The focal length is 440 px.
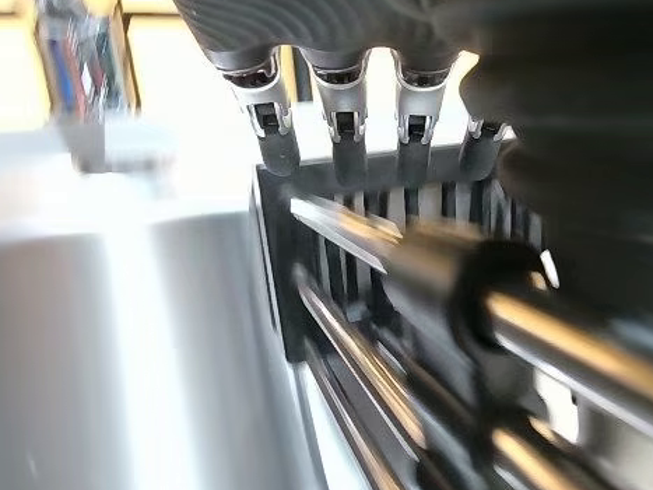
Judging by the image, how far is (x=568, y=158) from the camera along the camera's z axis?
5.7cm

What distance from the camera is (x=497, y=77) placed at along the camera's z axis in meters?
0.060

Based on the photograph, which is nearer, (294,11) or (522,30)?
(522,30)

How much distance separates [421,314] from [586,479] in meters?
0.038

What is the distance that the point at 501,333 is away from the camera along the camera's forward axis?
6.9 centimetres

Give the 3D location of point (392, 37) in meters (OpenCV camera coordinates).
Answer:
(0.013, -0.041, 0.087)

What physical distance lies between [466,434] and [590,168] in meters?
0.058

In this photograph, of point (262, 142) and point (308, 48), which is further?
point (262, 142)

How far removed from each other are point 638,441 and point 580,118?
2.12 inches

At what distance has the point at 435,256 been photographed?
3.12 inches

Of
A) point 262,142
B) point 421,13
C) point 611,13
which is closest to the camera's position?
point 611,13

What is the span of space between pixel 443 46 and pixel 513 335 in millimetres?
68

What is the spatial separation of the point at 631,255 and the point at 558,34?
3.0cm

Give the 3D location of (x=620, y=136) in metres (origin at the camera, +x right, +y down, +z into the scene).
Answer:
(0.035, -0.013, 0.050)

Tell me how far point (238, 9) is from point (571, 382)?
0.083 meters

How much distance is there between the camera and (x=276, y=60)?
0.117 metres

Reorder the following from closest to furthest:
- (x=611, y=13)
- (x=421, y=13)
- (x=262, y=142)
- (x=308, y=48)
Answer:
(x=611, y=13), (x=421, y=13), (x=308, y=48), (x=262, y=142)

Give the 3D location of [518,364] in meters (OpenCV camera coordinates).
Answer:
(0.035, 0.022, 0.076)

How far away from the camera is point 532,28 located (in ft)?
0.172

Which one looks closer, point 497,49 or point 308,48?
point 497,49

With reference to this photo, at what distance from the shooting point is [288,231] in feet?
0.668

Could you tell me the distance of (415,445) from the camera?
0.100 meters

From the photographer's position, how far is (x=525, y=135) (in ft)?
0.199
